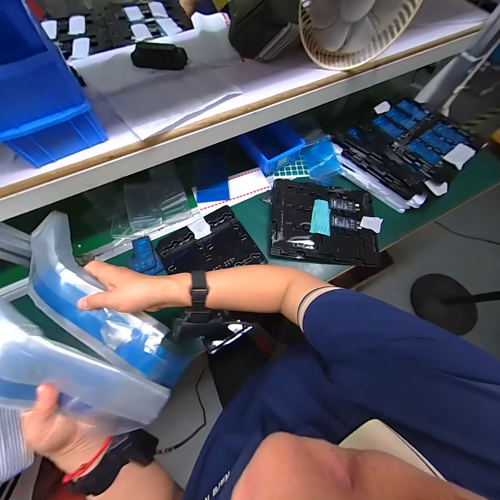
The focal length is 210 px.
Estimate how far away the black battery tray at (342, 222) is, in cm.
55.5
